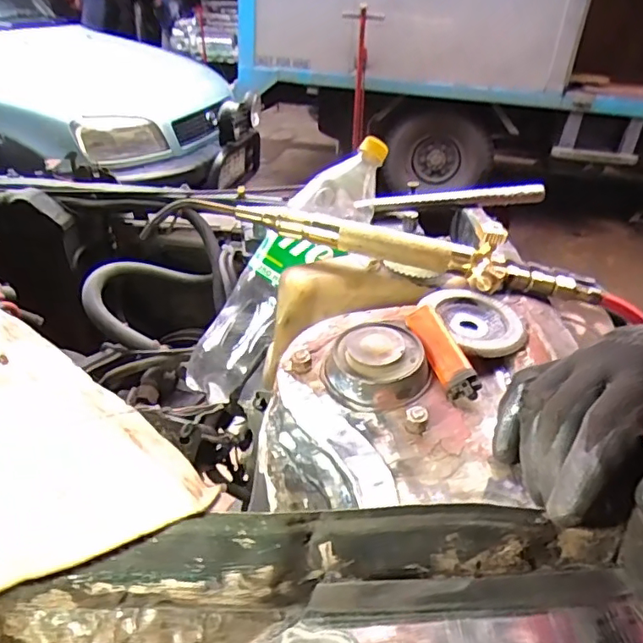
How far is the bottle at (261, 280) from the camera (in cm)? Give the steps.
Endpoints: (382, 143), (189, 388)
Physical size ≈ 34.4 cm
Apparent size = √((382 - 189)² + (388 - 143)²) = 312 px
Focal length ≈ 550 px
Depth = focal length · physical size / apparent size = 550 · 34.4 / 312 = 60.6 cm
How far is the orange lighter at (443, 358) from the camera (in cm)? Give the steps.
Endpoints: (416, 307), (473, 400)
Physical size ≈ 7.8 cm
Apparent size = √((473 - 416)² + (400 - 307)²) = 109 px
Depth = focal length · physical size / apparent size = 550 · 7.8 / 109 = 39.4 cm
